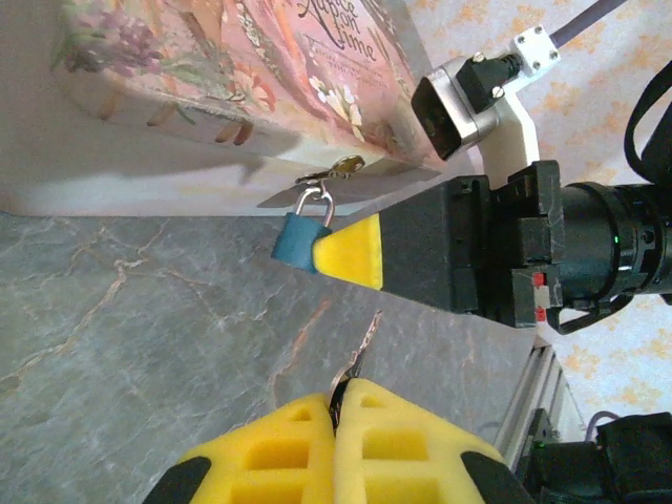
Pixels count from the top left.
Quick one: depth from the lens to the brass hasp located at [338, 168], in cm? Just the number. 19.3
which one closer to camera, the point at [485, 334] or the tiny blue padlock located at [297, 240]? tiny blue padlock located at [297, 240]
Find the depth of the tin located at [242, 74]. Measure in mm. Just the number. 136
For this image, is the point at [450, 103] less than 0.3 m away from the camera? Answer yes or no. Yes
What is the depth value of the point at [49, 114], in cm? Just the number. 10.6
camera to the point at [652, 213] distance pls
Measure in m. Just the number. 0.184
